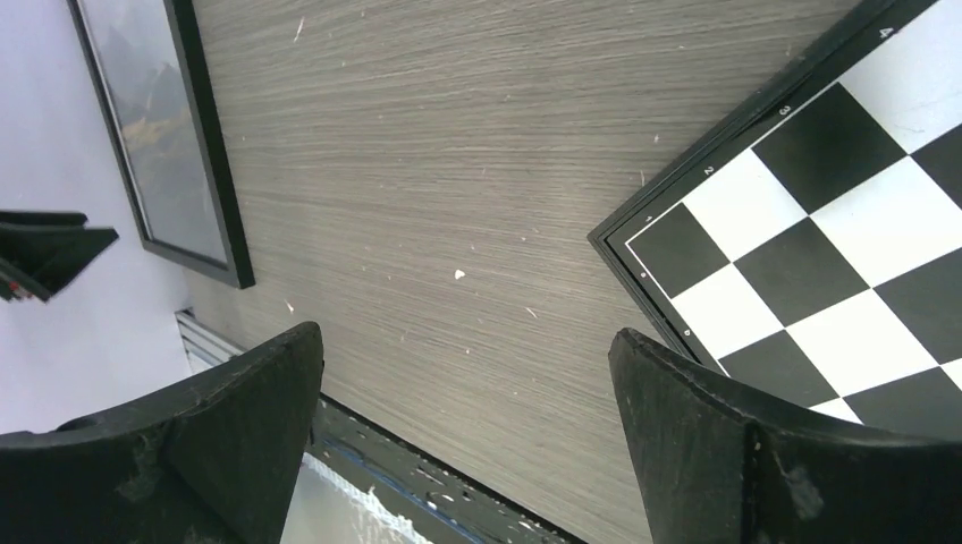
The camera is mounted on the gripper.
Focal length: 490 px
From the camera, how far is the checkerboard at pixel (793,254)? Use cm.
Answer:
approx. 20.1 centimeters
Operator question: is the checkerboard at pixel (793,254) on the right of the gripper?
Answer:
yes
